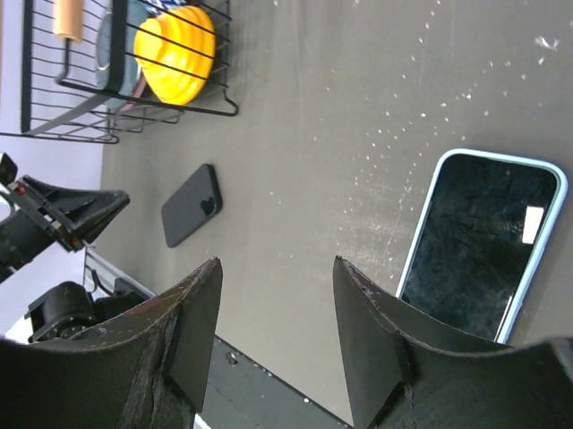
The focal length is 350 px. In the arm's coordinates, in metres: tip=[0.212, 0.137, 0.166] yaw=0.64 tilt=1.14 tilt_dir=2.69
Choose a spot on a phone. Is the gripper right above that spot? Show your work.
Phone: at (492, 206)
Going straight down, the gripper lands at: (421, 255)
Error right in the picture ≈ 0.048 m
Error up in the picture ≈ 0.033 m
Picture right, in the arm's axes = (cos(yaw), sin(yaw)) = (cos(0.64), sin(0.64)) = (0.802, 0.597)
Picture up, in the arm's axes = (-sin(yaw), cos(yaw)) = (-0.597, 0.802)
Move = error right · picture right + error up · picture up = 0.048 · (0.802, 0.597) + 0.033 · (-0.597, 0.802) = (0.019, 0.055) m
Goal = tip + move = (0.212, 0.137) + (0.019, 0.055) = (0.231, 0.192) m
Length of the move = √(0.019² + 0.055²) = 0.058 m
Lined up (within 0.02 m)? 0.058 ≥ 0.02, so no
